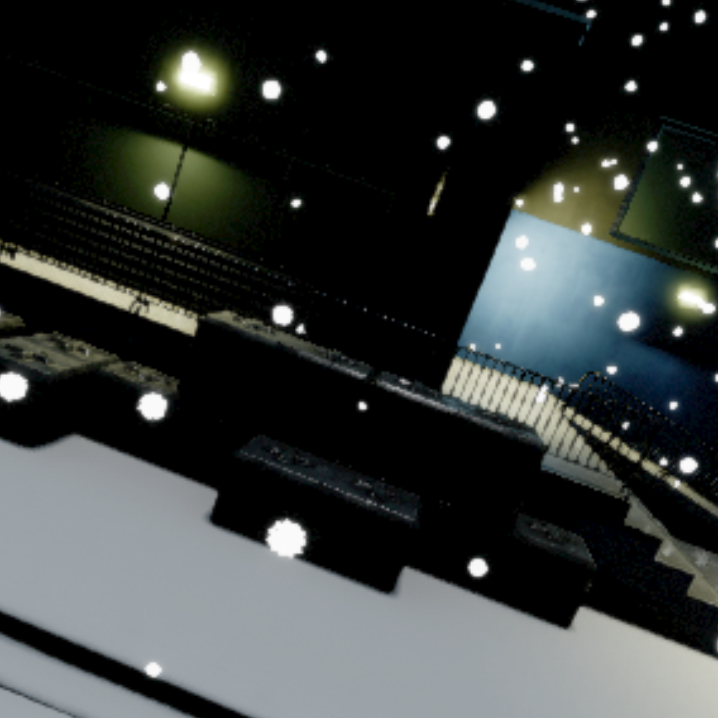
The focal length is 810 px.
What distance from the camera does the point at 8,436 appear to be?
8124 millimetres

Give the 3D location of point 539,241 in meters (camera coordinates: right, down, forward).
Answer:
(4.05, -2.55, 19.10)

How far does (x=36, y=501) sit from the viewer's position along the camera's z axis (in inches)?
276

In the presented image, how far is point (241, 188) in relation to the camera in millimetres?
11492

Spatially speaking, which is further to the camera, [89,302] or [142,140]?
[142,140]

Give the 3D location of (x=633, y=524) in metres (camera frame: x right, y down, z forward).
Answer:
(3.24, 2.02, 9.69)

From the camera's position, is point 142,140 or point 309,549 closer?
point 309,549

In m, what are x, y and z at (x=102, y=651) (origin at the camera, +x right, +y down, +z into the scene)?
(-1.74, 1.98, 5.17)

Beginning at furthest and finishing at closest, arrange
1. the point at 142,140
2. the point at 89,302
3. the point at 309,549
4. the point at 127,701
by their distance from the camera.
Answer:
the point at 142,140 → the point at 89,302 → the point at 309,549 → the point at 127,701

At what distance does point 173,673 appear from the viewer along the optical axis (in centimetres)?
519

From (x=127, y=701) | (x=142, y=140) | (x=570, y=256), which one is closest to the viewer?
(x=127, y=701)

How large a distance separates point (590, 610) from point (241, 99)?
7974mm

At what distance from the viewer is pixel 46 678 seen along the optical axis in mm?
4961

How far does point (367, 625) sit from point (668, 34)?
16.0m

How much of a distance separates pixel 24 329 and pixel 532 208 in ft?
40.8

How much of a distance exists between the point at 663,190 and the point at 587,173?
170 centimetres

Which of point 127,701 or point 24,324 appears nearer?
point 127,701

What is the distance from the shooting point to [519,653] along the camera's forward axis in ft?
25.1

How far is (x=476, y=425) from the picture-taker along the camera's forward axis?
8604mm

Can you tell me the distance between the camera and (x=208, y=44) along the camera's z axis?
11.2 m

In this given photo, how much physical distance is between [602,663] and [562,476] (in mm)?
2233

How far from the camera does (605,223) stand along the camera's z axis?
18.9m

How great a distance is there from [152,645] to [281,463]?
9.35 feet
